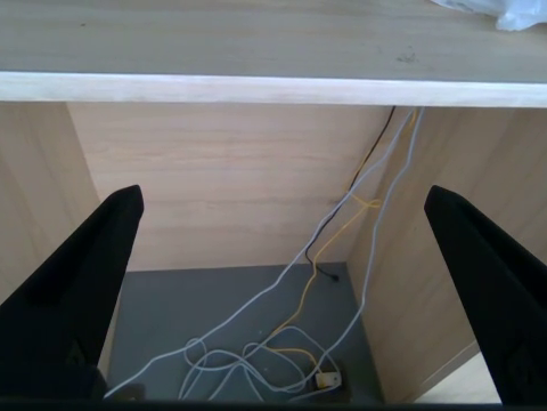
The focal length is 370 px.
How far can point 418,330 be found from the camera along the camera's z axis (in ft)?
2.829

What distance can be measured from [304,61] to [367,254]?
94.6 cm

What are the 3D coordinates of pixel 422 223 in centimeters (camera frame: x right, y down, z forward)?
(32.8, 4.2, 84.4)

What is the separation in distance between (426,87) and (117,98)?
14.9cm

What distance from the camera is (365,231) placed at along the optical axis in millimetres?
1106

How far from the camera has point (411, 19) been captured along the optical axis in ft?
0.897

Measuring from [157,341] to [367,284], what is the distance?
2.047ft

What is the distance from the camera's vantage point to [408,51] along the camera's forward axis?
0.232 m

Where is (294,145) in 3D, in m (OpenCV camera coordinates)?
(0.050, -0.136, 0.891)

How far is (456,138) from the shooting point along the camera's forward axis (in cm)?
71.8

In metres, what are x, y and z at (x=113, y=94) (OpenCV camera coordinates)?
(-0.074, -0.051, 0.174)

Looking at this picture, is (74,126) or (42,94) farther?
(74,126)

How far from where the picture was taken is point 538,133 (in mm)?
557

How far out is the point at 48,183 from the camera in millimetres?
656

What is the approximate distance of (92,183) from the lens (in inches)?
34.68

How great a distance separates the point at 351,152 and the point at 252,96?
773 millimetres

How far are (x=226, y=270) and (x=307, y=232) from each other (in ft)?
0.956

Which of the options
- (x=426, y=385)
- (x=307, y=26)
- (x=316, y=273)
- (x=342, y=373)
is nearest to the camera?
(x=307, y=26)

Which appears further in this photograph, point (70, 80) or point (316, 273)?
point (316, 273)

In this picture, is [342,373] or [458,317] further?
[342,373]

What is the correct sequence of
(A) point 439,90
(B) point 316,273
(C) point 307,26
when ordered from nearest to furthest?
1. (A) point 439,90
2. (C) point 307,26
3. (B) point 316,273

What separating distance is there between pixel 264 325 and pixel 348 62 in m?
0.994

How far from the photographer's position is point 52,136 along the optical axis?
67.9 centimetres
